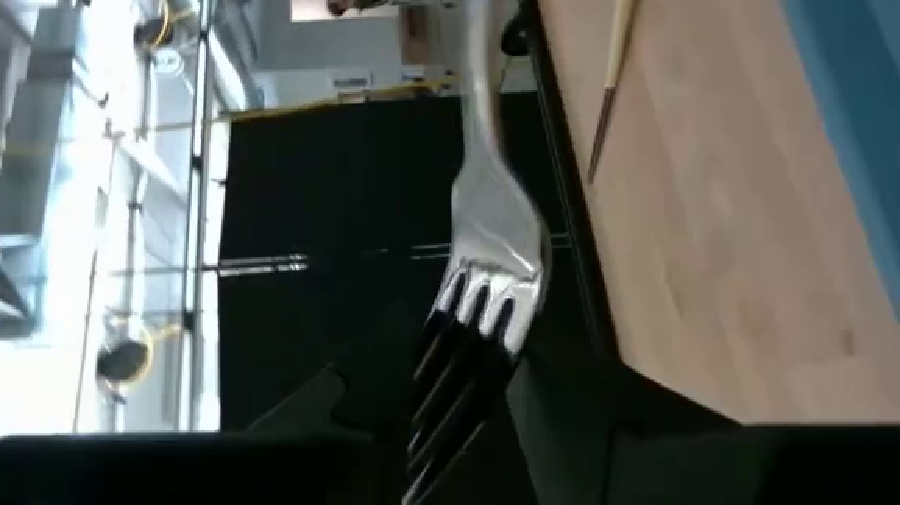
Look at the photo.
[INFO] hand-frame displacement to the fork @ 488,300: Right by 0.7 centimeters, up by 0.7 centimeters and back by 0.5 centimeters.
